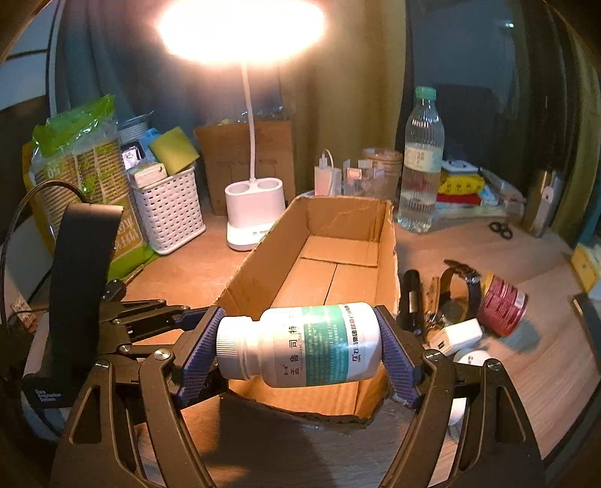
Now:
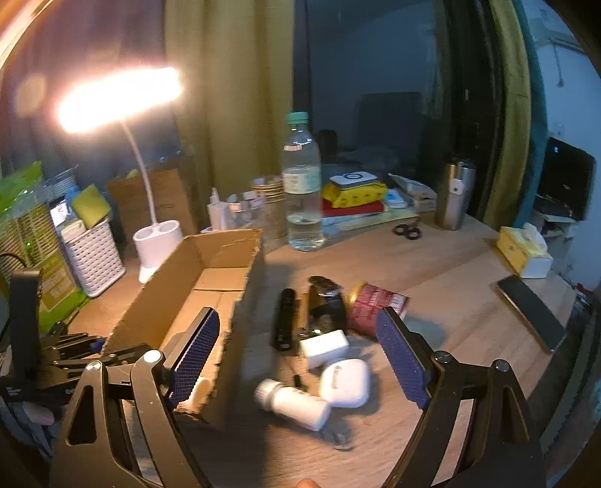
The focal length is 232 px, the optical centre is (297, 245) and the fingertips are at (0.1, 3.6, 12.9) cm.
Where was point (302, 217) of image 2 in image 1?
[418, 196]
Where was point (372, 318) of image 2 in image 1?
[499, 310]
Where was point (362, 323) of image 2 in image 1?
[489, 314]
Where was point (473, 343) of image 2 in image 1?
[554, 352]
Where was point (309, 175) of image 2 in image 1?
[435, 155]
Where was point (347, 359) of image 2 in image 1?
[476, 350]
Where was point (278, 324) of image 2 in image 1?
[410, 306]
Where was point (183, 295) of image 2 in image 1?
[290, 264]
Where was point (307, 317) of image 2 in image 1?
[438, 302]
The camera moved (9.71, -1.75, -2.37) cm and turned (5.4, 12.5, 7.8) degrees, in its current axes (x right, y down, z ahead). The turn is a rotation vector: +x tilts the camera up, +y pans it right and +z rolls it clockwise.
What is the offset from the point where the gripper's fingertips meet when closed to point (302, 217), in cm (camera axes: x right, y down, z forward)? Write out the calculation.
Same point in image 1: (418, 196)
Lens distortion: too large to triangulate
Depth by eye ≈ 38.0 cm
Right of the camera = (x − centre x) × depth / focal length = (302 − 297) × 38.0 / 232 = 0.8 cm
Down from the camera = (y − centre y) × depth / focal length = (217 − 245) × 38.0 / 232 = -4.6 cm
From the fingertips = (right, down, depth) − fingertips = (0.8, -4.6, 38.0) − (0.1, 3.6, 12.9) = (0.7, -8.2, 25.1) cm
Between the fingers? no
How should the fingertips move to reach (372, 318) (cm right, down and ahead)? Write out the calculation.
Same point in image 1: (499, 310)
Lens distortion: too large to triangulate
Depth by eye ≈ 21.8 cm
Right of the camera ≈ 7.7 cm
Down from the camera ≈ 7.3 cm
From the fingertips = (right, down, depth) − fingertips = (7.7, 7.3, 21.8) − (0.1, 3.6, 12.9) = (7.6, 3.7, 8.9) cm
Between the fingers? no
